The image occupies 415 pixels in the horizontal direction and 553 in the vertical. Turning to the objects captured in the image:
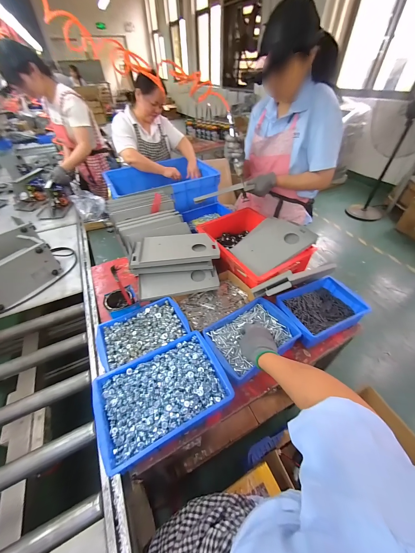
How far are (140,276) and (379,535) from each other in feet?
2.41

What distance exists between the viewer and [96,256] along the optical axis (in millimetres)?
1046

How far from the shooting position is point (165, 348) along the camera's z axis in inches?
23.40

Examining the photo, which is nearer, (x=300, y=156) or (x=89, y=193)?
(x=300, y=156)

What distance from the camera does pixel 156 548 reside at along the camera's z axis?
0.44m

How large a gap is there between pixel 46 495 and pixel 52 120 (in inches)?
81.66

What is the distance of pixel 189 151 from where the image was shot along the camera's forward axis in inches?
53.81

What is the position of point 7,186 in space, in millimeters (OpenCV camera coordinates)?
(-1488, -669, 1585)

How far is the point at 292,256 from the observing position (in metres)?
0.78

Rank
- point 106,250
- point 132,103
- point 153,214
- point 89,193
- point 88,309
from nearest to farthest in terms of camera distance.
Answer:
point 88,309 → point 153,214 → point 106,250 → point 89,193 → point 132,103

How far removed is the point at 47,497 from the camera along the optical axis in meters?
0.97

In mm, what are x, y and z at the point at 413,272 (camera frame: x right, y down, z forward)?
(1815, -33, 1883)

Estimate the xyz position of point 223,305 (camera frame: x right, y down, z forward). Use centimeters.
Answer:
(5.8, 10.3, 75.9)

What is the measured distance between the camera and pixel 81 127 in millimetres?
1350

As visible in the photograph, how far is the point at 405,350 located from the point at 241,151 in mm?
1709

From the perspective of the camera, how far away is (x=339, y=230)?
2.39 m

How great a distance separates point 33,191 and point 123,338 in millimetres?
1393

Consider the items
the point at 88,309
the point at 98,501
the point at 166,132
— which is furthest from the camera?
the point at 166,132

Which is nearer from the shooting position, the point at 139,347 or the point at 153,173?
the point at 139,347

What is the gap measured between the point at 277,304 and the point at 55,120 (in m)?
1.79

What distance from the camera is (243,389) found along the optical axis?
0.59 metres

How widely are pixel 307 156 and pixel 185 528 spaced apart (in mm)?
1151

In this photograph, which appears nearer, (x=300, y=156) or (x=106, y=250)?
(x=300, y=156)
